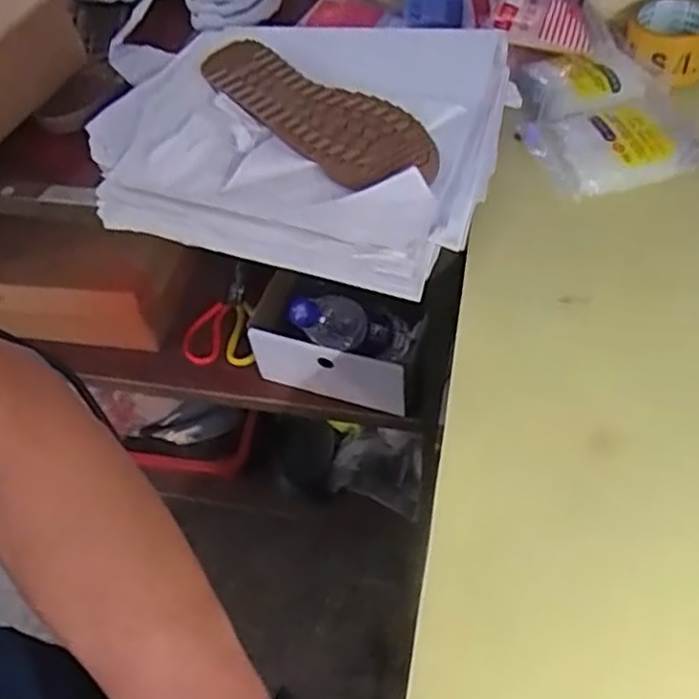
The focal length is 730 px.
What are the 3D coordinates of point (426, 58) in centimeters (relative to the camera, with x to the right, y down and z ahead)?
(8.0, -30.2, 76.0)

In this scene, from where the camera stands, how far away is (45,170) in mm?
758

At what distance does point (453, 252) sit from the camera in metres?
0.65

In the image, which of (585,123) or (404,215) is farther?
(585,123)

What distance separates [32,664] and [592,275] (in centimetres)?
52.6

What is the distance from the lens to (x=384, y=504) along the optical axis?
1190 millimetres

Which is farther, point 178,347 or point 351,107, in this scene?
point 178,347

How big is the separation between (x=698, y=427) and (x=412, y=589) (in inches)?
25.24

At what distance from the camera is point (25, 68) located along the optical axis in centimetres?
80.4

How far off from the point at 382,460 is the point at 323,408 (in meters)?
0.27

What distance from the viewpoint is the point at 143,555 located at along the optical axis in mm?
329

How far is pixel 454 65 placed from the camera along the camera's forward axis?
753 mm

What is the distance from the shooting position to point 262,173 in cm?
68.6

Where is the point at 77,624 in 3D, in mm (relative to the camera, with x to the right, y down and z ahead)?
(-121, 123, 327)

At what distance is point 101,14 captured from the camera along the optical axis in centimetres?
90.9

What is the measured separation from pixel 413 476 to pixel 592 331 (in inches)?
22.98

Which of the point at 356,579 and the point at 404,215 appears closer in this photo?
the point at 404,215

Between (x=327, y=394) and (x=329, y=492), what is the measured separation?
0.31 m

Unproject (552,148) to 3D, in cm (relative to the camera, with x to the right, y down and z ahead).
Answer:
(19.4, -19.3, 70.1)

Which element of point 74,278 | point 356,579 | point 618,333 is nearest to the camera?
point 618,333

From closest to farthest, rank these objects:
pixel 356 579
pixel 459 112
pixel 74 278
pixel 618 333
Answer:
pixel 618 333
pixel 459 112
pixel 74 278
pixel 356 579

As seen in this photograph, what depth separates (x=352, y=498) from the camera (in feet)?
3.92

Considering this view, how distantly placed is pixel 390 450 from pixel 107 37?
701mm
